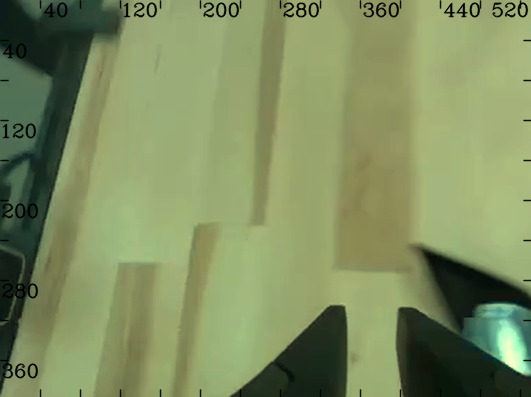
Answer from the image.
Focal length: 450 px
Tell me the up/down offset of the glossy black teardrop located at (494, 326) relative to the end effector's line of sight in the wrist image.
Approximately 70 mm down.
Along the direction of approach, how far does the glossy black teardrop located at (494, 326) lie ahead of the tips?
Approximately 118 mm.
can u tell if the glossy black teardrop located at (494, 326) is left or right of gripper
Looks like right.
